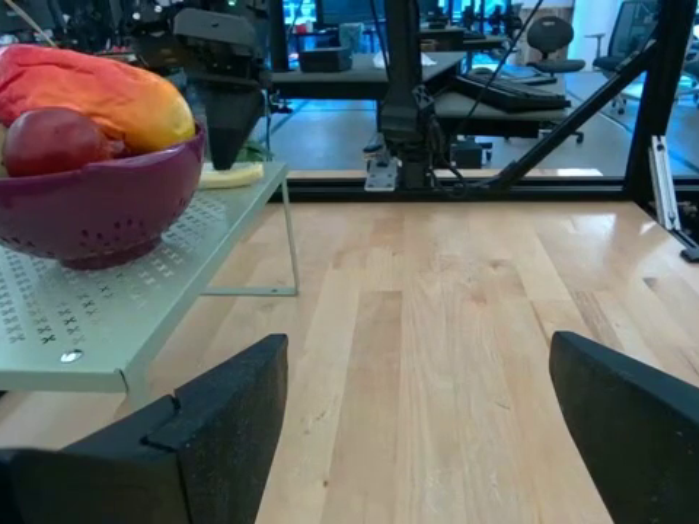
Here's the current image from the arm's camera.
Operator: How far does point (x=679, y=156) sit from point (x=70, y=159) (cm)?
Robot: 377.6
Operator: Point (x=70, y=159) and point (x=29, y=294): which is further from the camera?
Robot: point (x=29, y=294)
Operator: How far off is point (x=679, y=156) from whoever took this picture (cm)?
Robot: 308.2
Operator: Along the camera's viewing axis, how much farther is point (x=606, y=22) than point (x=163, y=188) (cm)?
Robot: 415.5
Operator: For point (x=120, y=72) and point (x=95, y=178), which is farther from the camera?
Robot: point (x=120, y=72)
